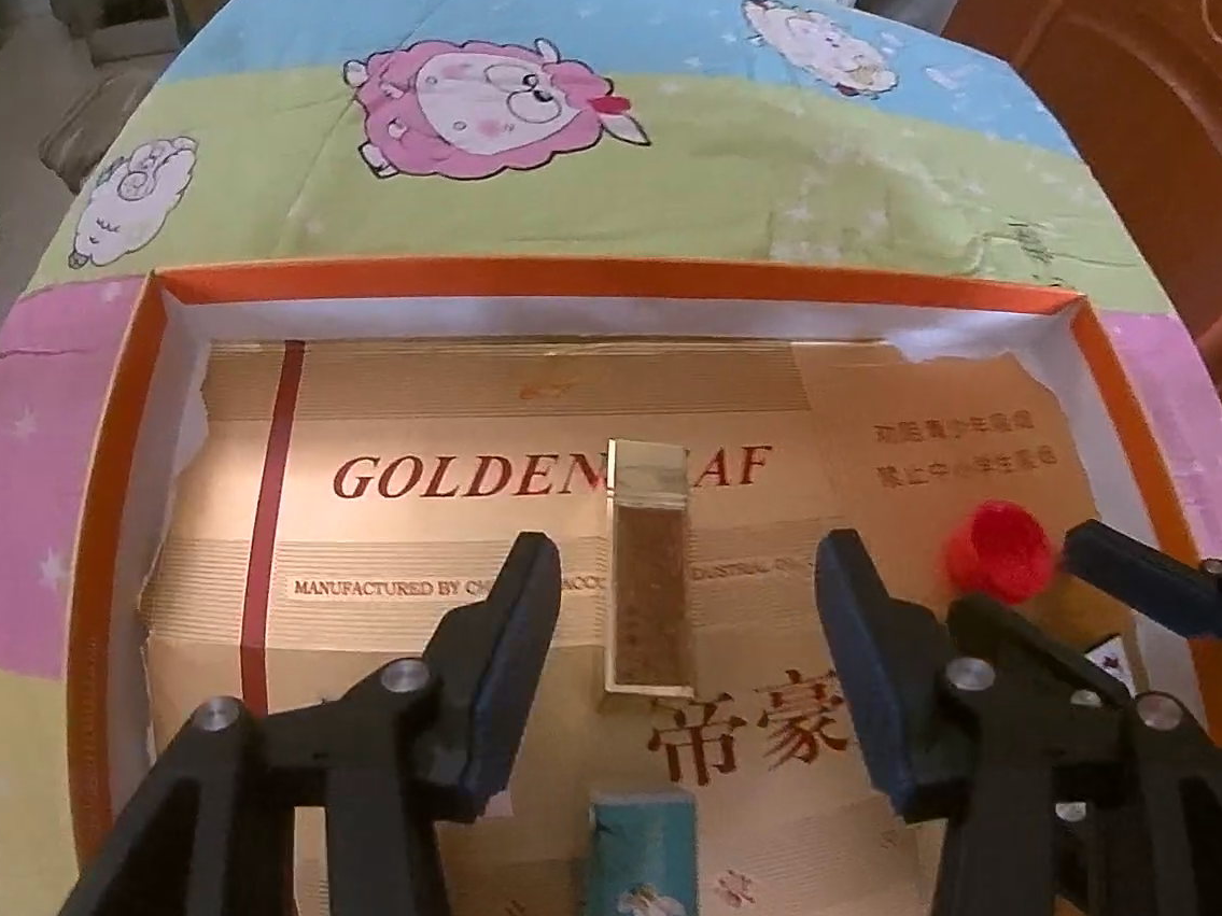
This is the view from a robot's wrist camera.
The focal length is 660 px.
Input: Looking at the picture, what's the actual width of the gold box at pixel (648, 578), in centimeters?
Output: It's about 1.6 cm across.
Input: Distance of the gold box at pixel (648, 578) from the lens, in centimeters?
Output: Roughly 13.0 cm.
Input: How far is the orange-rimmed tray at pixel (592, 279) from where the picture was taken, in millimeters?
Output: That's 167 mm.
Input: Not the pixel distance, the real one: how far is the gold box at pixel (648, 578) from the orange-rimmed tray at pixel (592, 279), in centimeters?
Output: 7.8 cm or so.
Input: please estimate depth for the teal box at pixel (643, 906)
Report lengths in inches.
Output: Around 3.9 in.
